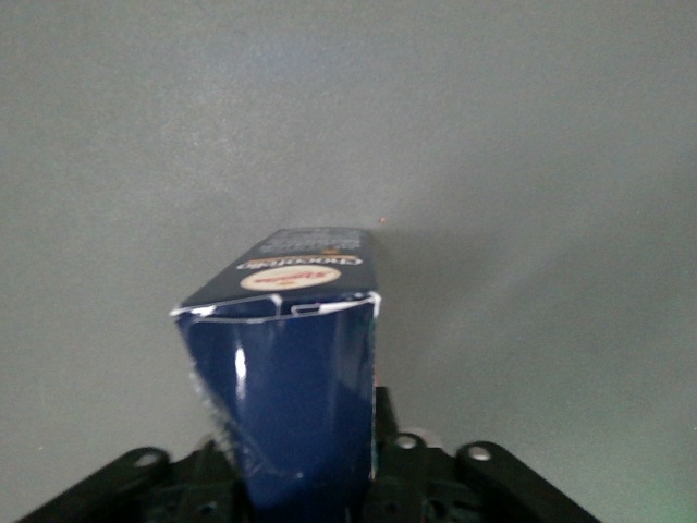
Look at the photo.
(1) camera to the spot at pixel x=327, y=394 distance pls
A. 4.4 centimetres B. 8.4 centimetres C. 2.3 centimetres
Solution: B
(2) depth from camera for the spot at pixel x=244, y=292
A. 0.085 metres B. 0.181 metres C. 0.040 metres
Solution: A
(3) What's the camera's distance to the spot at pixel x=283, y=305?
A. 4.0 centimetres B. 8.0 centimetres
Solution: B
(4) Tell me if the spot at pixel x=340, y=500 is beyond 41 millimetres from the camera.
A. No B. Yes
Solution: B
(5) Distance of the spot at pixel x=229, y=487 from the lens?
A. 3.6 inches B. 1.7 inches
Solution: A
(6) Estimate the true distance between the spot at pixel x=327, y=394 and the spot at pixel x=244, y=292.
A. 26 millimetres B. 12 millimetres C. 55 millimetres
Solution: A
